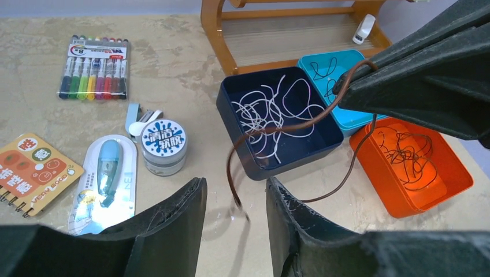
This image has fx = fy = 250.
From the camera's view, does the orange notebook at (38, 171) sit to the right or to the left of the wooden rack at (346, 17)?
left

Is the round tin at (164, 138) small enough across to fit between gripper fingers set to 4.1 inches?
Yes

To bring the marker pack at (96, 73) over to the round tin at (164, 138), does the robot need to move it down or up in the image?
down

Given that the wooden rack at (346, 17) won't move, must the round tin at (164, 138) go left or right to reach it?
right

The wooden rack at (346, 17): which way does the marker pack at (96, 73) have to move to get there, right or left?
right

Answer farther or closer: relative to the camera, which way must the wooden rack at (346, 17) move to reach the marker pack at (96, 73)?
closer

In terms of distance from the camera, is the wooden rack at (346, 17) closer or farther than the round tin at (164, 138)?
farther

